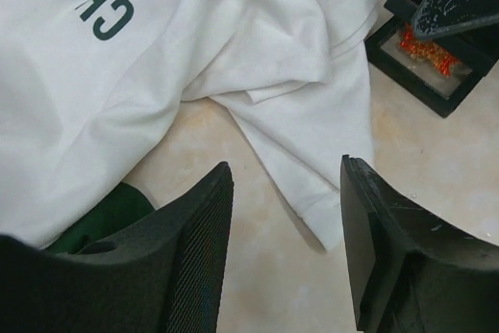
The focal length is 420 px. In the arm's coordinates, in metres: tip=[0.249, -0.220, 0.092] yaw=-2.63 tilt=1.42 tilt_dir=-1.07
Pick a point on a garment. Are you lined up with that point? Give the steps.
Garment: pixel (39, 75)
Where the gripper would land, going straight down: (284, 230)
Error right in the image ≈ -0.140 m
Error up in the image ≈ 0.080 m
Image right, in the arm's axes = (cos(yaw), sin(yaw)) = (cos(-2.63), sin(-2.63)) = (-0.872, -0.490)
Image up, in the arm's axes = (-sin(yaw), cos(yaw)) = (0.490, -0.872)
Move = error right × image right + error up × image up = -0.140 × (-0.872, -0.490) + 0.080 × (0.490, -0.872) = (0.161, -0.001) m
Goal = tip + move = (0.249, -0.220) + (0.161, -0.001) = (0.410, -0.221) m
Length of the move = √(0.161² + (-0.001)²) = 0.161 m
Lined up (within 0.02 m)? 0.161 ≥ 0.02, so no
